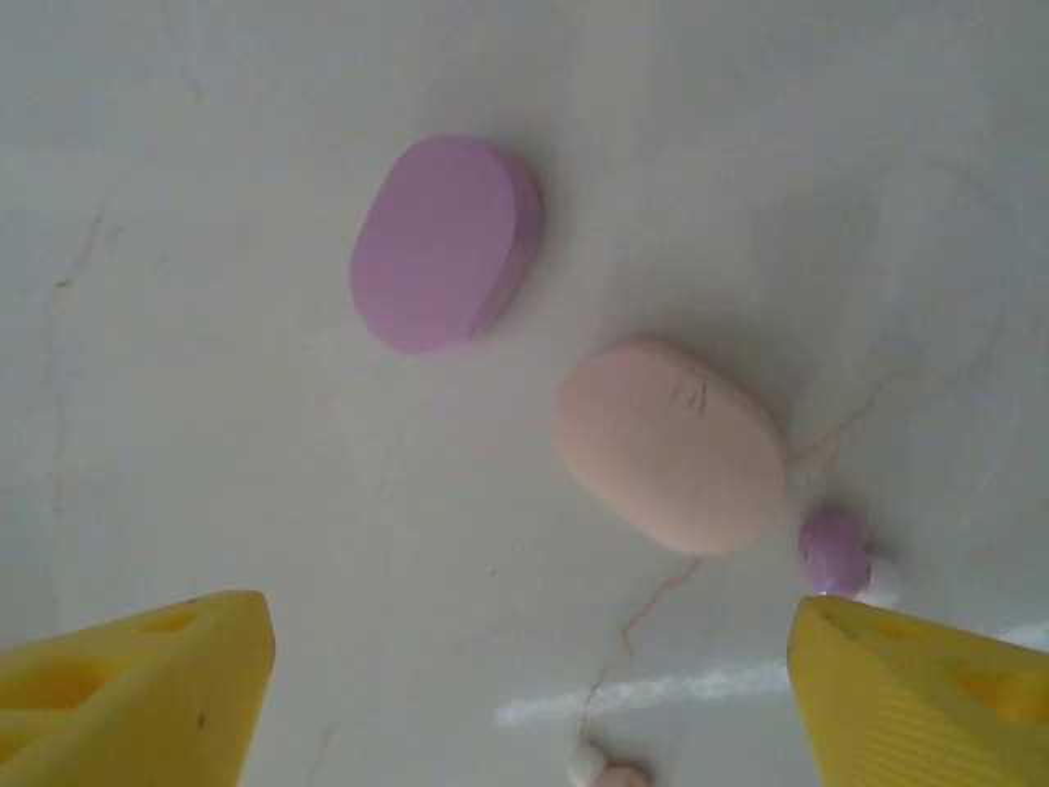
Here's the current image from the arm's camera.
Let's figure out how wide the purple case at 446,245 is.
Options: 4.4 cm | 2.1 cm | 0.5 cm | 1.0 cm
4.4 cm
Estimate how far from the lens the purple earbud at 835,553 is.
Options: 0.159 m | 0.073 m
0.159 m
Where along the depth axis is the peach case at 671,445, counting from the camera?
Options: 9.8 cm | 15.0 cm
15.0 cm
